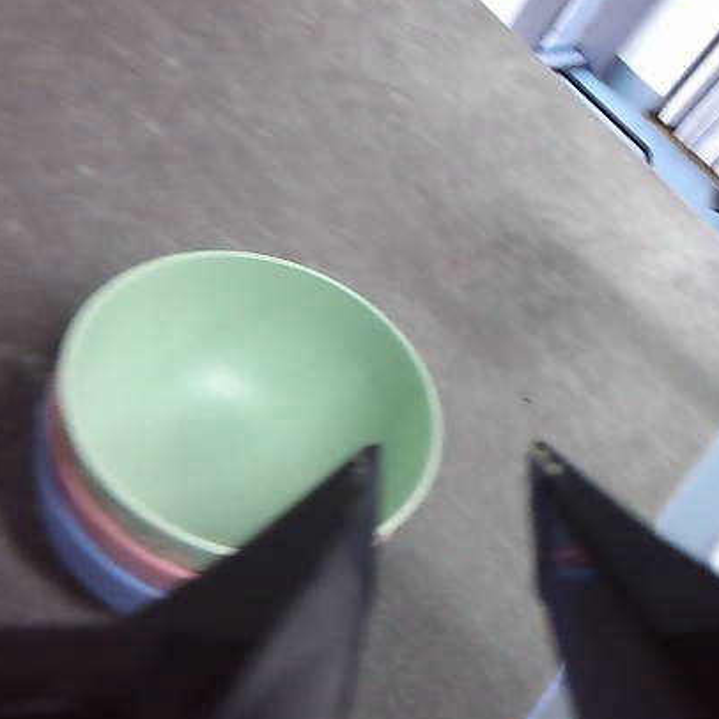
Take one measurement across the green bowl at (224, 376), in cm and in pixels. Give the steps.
Real size ≈ 15.9 cm
Edge pixels: (66, 432), (425, 368)
Size in pixels = √((425 - 66)² + (432 - 368)²) = 365 px
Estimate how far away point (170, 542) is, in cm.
27.7
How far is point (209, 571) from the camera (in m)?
0.082
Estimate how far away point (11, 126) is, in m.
0.503
